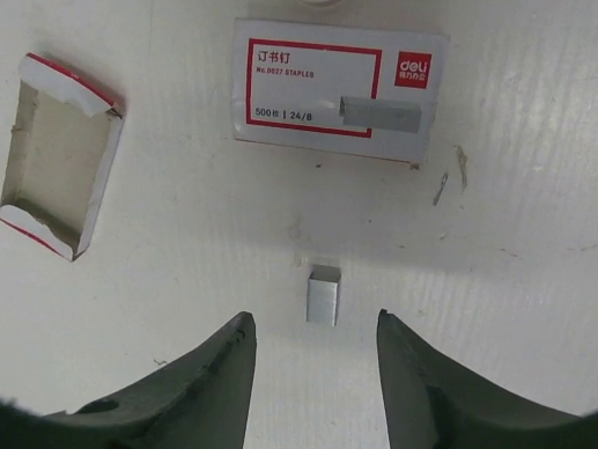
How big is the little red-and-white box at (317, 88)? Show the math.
Real size: about 6.6 cm
Opposite edges: (234, 82), (438, 99)
Size in pixels = sqrt((438 - 234)^2 + (99 - 82)^2) = 205 px
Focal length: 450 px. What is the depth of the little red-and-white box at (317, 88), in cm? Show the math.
Depth = focal length * real size / size in pixels = 450 * 6.6 / 205 = 14.5 cm
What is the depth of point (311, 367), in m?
0.208
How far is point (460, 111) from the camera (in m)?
0.151
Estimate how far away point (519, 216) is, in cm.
16.2
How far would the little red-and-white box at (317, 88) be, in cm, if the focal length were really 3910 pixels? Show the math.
Depth = focal length * real size / size in pixels = 3910 * 6.6 / 205 = 125.9 cm
